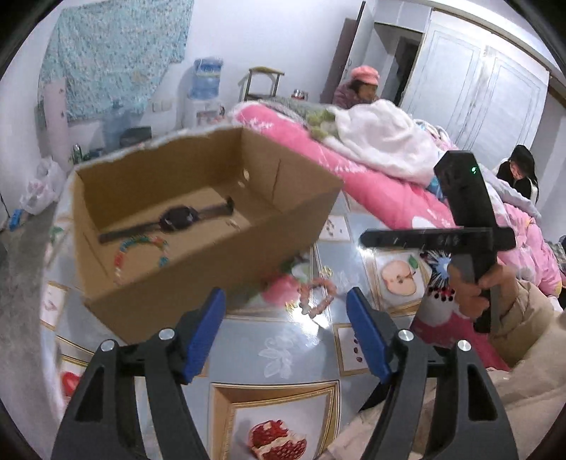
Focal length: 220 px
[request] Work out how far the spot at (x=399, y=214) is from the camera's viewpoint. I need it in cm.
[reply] around 40.6 centimetres
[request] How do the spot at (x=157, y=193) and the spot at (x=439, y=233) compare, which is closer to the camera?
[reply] the spot at (x=439, y=233)
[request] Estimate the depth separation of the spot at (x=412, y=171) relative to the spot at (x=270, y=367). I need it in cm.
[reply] around 35.3 centimetres
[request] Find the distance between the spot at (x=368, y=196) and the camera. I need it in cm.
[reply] around 44.1 centimetres
